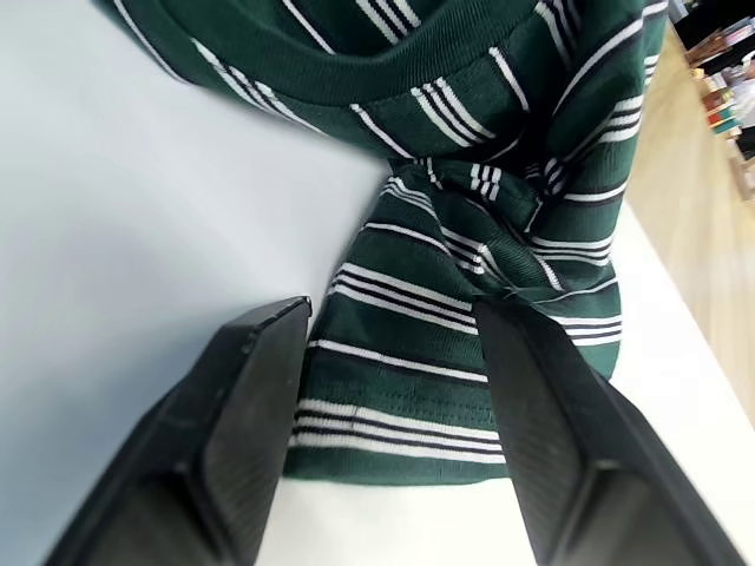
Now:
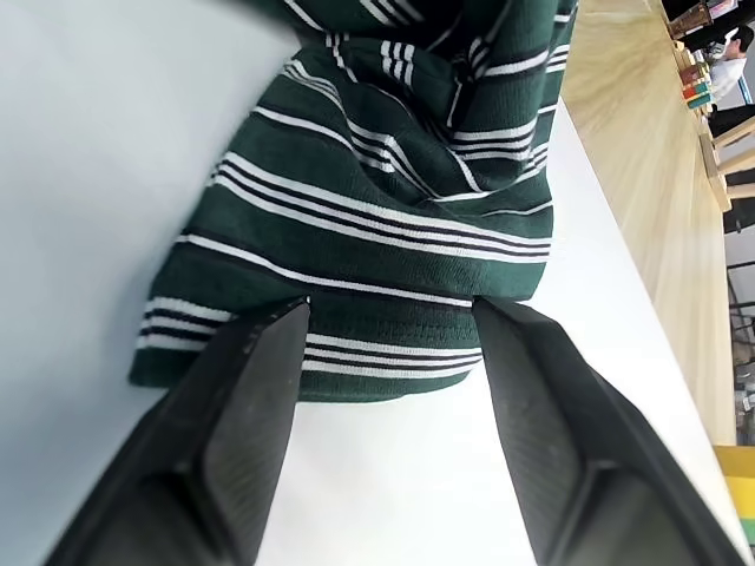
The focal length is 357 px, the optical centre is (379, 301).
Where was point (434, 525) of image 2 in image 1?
out of view
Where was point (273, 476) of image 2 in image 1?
on the gripper
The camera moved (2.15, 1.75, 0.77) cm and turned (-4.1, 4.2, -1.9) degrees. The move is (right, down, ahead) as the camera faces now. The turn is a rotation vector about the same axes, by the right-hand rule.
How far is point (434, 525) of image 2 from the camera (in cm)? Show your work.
In image 1: out of view, so can't triangulate
Depth ≈ 12.4 cm
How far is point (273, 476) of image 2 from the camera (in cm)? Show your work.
In image 1: it moves with the camera, so can't triangulate
Depth ≈ 7.5 cm
